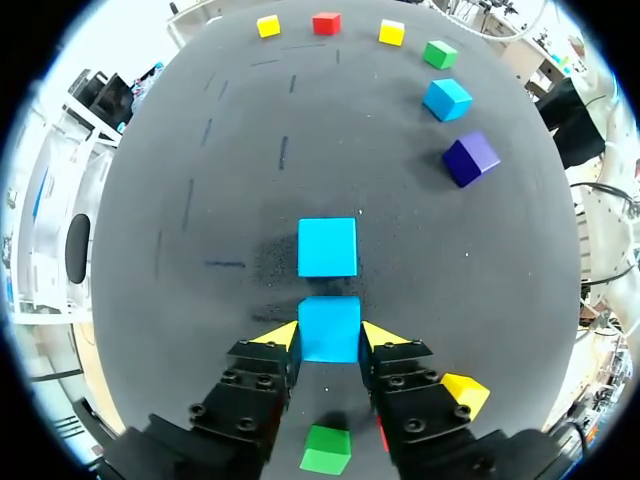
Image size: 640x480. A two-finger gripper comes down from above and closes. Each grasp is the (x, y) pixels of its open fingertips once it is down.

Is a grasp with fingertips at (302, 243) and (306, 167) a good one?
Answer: No

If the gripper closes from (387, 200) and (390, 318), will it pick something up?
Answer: No

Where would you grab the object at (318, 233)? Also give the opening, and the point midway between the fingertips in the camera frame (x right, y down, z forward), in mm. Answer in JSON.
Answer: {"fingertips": [[287, 252], [371, 251]], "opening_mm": 52, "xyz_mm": [0, 5, 129]}

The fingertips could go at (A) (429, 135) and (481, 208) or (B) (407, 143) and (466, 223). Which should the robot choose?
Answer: A

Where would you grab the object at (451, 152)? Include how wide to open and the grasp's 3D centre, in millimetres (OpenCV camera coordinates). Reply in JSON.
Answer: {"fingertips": [[439, 130], [491, 203]], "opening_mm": 74, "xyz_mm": [111, -64, 135]}

